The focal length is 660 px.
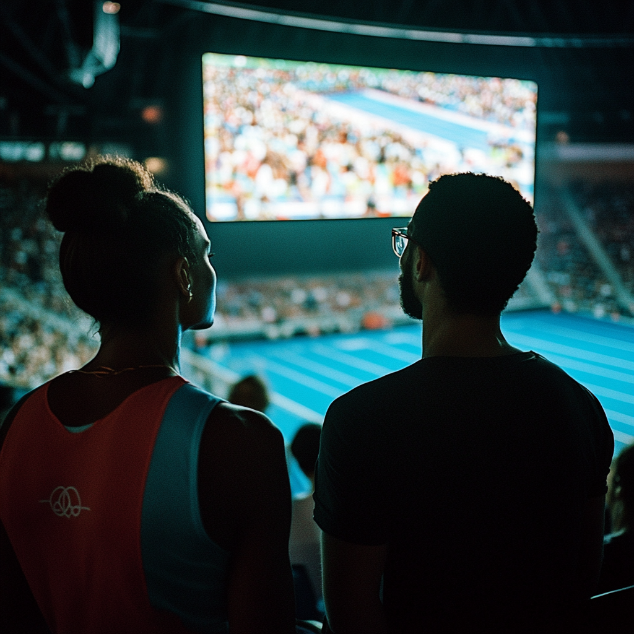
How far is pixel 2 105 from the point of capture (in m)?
10.3

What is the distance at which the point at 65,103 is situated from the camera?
10617 millimetres

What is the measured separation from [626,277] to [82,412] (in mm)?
15388

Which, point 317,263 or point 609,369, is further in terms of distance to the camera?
point 609,369

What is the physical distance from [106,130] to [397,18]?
5.55 meters

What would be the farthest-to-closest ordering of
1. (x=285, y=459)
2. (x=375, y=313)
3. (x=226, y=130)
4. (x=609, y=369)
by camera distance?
(x=375, y=313) > (x=609, y=369) > (x=226, y=130) > (x=285, y=459)

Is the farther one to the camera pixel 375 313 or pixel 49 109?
pixel 375 313

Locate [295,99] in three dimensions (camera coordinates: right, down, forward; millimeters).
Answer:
(-232, -2295, 6945)

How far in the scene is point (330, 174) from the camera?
7.22m

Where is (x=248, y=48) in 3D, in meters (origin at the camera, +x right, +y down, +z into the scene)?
(-0.63, -2.49, 6.09)

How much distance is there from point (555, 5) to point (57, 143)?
8.04 metres

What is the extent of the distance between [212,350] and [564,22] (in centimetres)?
730

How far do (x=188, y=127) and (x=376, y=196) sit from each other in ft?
7.20

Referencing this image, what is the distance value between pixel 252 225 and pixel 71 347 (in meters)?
3.72

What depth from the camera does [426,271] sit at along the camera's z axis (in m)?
0.95

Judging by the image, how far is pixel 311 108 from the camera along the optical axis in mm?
7117

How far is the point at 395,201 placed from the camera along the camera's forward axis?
7.33 m

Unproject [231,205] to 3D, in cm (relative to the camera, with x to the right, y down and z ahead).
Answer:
(-86, -113, 667)

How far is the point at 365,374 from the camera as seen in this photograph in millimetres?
9750

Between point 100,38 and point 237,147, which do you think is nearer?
point 100,38

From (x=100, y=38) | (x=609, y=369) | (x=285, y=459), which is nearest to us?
(x=285, y=459)

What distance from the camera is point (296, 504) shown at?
2.08 m

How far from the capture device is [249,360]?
11.0 m
